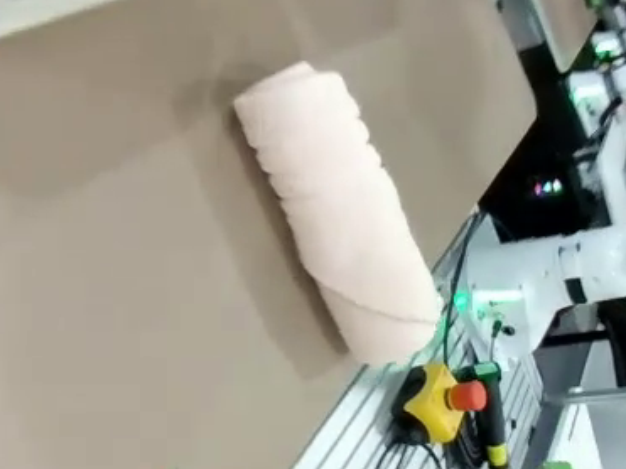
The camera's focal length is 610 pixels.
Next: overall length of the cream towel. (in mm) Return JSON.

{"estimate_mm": 212}

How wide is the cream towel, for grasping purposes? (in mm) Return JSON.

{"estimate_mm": 77}

